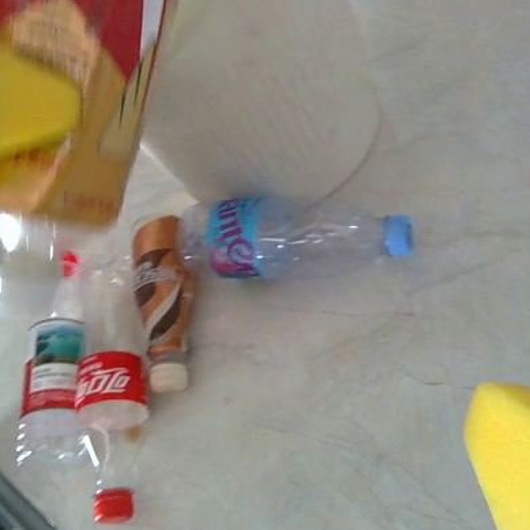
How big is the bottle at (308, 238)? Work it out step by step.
Actual size ~ 19.6 cm
Opposite edges: (177, 238), (412, 238)
Size in pixels = 412 - 177 = 235 px
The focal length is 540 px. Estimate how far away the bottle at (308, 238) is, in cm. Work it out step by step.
Depth = focal length * actual size / size in pixels = 540 * 19.6 / 235 = 45.0 cm
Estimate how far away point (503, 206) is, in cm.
41.3
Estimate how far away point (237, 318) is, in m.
0.483
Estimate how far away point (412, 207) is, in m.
0.454
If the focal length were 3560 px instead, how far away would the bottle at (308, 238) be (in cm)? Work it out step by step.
Depth = focal length * actual size / size in pixels = 3560 * 19.6 / 235 = 296.9 cm
